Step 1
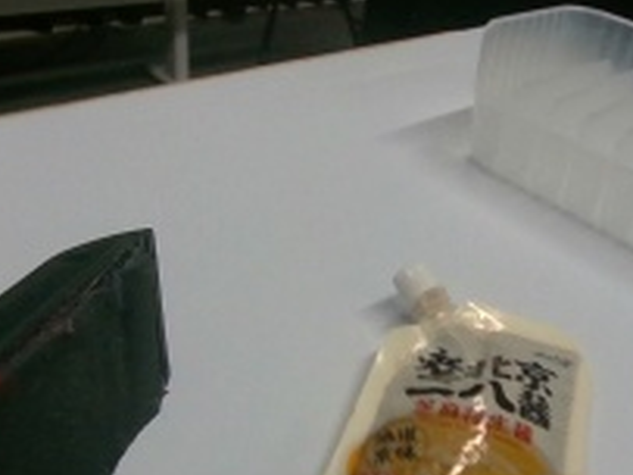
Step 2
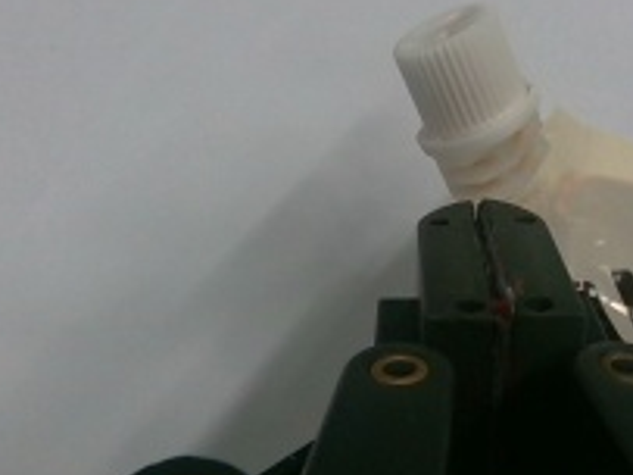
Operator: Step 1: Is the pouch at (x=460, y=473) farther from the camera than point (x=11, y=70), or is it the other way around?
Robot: point (x=11, y=70)
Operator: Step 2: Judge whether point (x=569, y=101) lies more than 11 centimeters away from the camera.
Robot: yes
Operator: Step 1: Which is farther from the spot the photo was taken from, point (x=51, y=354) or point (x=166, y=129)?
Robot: point (x=166, y=129)
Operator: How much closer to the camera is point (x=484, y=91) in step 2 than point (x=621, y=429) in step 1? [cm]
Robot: 16.3 centimeters
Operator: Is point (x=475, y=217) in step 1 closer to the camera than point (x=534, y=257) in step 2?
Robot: no
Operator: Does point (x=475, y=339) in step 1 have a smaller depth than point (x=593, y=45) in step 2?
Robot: no
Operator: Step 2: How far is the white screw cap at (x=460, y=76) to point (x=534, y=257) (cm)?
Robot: ~3.7 centimeters
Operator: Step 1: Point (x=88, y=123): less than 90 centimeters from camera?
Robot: yes
